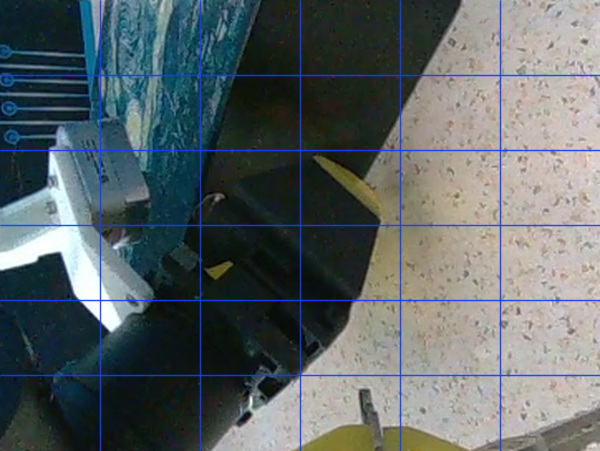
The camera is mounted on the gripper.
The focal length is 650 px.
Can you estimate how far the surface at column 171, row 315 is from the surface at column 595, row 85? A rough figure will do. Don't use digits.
Sixteen centimetres
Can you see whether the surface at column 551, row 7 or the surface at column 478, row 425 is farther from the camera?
The surface at column 478, row 425
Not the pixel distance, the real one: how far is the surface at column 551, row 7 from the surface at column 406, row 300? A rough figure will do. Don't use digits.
Fourteen centimetres
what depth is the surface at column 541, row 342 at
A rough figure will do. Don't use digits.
Twenty-three centimetres
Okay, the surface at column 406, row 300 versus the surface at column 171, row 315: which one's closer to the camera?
The surface at column 171, row 315
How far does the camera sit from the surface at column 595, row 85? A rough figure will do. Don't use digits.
Twenty centimetres
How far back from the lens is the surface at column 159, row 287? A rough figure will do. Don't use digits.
Twenty-three centimetres
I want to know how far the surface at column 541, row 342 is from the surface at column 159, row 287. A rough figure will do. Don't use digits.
Fourteen centimetres
